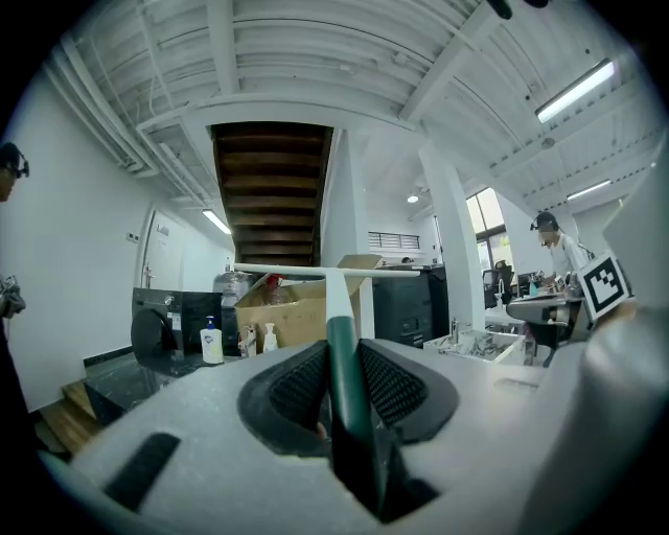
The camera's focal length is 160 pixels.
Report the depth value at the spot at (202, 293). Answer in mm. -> 947 mm
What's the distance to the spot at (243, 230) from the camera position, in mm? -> 2111 mm
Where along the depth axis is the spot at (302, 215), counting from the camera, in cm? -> 215.1 cm
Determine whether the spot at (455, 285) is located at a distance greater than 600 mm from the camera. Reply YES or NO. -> YES
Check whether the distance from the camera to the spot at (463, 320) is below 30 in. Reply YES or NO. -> NO
